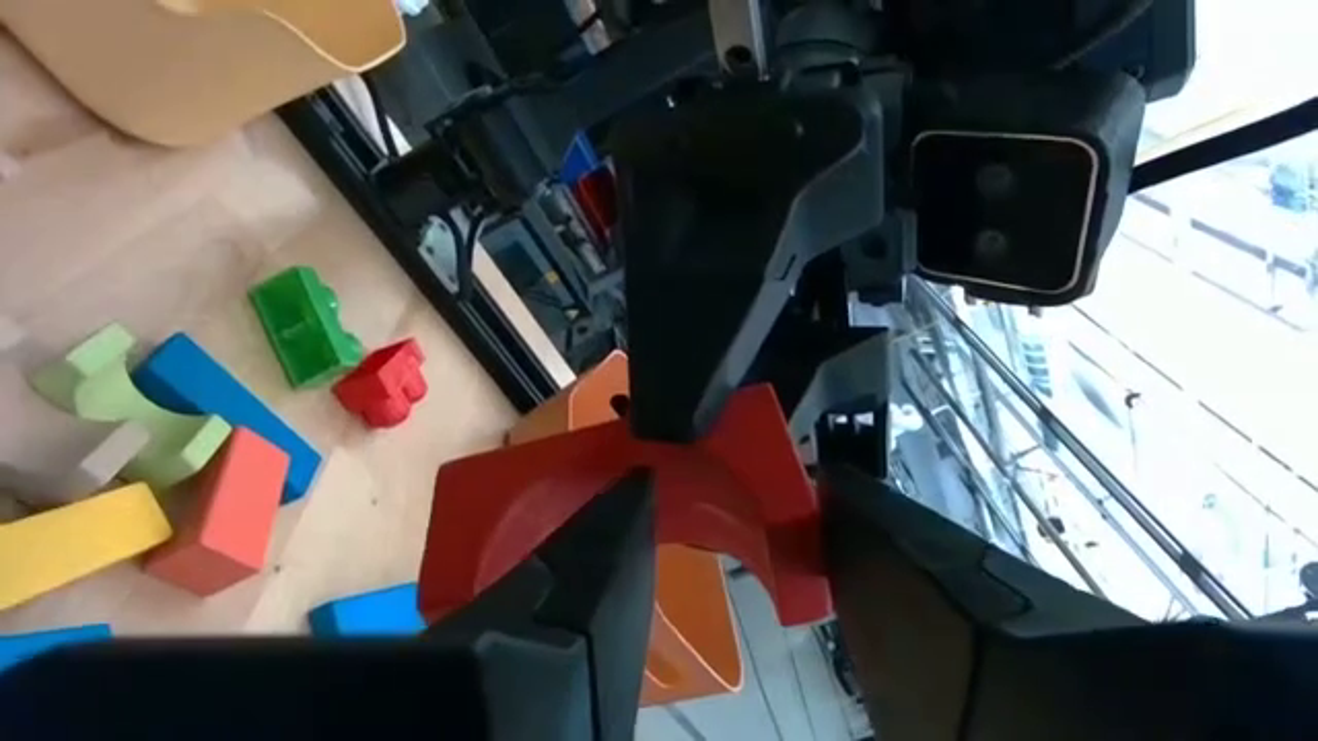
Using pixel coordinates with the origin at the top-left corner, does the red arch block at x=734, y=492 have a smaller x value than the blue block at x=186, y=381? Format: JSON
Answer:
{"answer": "no"}
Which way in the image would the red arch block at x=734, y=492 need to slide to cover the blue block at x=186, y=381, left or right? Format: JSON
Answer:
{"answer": "left"}
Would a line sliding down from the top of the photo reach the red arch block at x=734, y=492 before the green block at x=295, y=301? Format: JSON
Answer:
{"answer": "no"}
